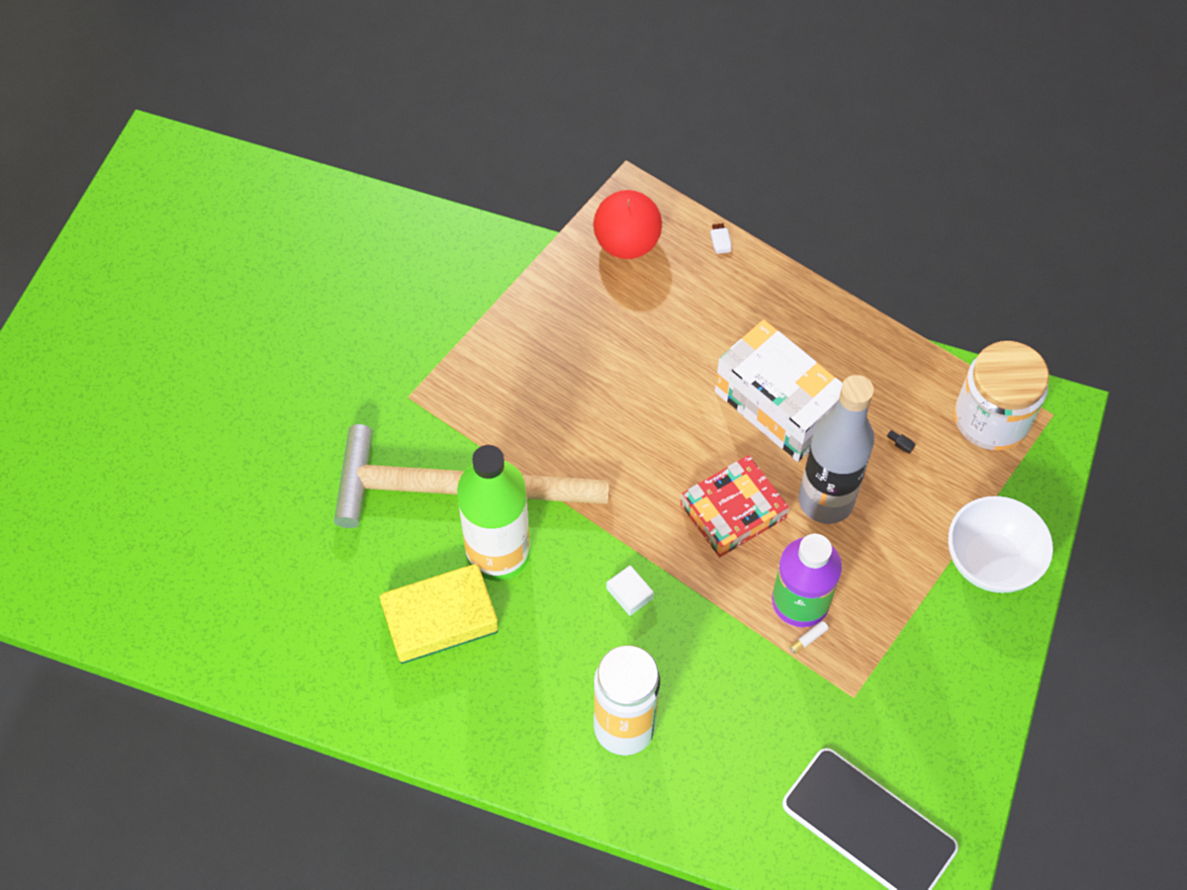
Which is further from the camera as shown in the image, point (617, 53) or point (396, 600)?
point (617, 53)

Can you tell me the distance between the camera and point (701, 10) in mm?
2974

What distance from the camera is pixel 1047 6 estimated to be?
2.982m

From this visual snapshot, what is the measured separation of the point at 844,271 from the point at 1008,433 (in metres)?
0.970

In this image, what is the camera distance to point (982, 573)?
5.730 ft

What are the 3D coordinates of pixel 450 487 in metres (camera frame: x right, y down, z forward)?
(-0.150, 0.044, 1.772)

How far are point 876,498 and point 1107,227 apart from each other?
1178 millimetres

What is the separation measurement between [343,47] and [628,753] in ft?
5.534

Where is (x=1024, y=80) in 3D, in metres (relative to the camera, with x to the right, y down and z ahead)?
(0.741, -0.627, 2.902)

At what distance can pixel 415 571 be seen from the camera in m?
1.751

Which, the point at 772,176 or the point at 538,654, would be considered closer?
the point at 538,654

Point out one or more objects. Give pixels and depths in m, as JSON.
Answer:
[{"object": "sponge", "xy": [439, 613], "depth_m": 1.693}, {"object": "bowl", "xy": [999, 544], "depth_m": 1.762}]

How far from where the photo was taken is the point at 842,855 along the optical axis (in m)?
1.611

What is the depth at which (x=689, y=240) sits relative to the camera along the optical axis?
194.8cm

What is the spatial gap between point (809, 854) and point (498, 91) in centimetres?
165.9

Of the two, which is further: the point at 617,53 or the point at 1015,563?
the point at 617,53

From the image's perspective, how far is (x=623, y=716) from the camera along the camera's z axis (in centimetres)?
155.3

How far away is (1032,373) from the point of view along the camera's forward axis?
1.748 meters
